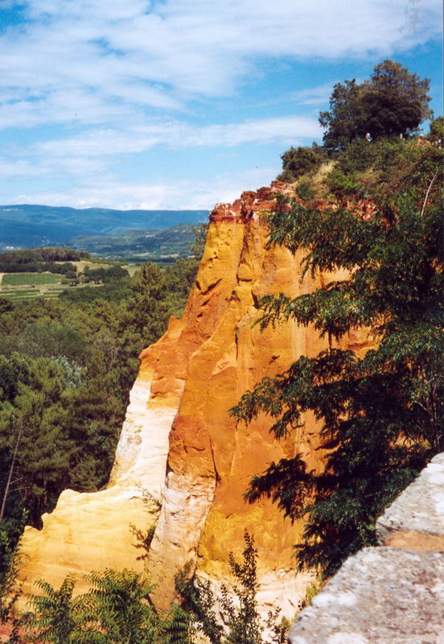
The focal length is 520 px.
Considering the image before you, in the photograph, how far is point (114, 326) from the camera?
139ft

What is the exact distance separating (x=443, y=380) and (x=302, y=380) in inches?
78.5

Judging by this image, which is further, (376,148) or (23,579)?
(376,148)

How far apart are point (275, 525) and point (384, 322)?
4.73 m

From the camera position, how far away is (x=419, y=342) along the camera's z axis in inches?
239

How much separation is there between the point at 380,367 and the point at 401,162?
58.7ft

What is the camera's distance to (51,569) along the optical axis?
45.2 ft

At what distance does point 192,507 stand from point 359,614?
381 inches

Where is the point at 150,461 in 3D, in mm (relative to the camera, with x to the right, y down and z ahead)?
(-2334, 4575, 16938)

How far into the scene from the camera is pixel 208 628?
9.14m

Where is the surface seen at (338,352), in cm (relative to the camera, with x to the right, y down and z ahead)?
(183, 49, 812)

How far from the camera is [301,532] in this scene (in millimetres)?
9961

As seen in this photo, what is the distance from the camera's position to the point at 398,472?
21.7 feet

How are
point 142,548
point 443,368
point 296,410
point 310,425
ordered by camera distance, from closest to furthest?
point 443,368, point 296,410, point 310,425, point 142,548

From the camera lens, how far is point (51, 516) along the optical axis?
15023 millimetres

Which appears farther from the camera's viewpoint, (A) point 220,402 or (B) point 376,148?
(B) point 376,148

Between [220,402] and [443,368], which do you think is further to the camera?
[220,402]

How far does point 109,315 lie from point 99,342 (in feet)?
32.3

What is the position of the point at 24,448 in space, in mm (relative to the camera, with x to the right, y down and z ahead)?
(-9932, 6372, 25984)

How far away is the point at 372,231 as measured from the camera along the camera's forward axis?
7602mm

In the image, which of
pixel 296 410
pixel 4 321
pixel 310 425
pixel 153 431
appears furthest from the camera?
pixel 4 321

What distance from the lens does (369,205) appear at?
43.0 feet

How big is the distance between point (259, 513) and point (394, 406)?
4.19 metres
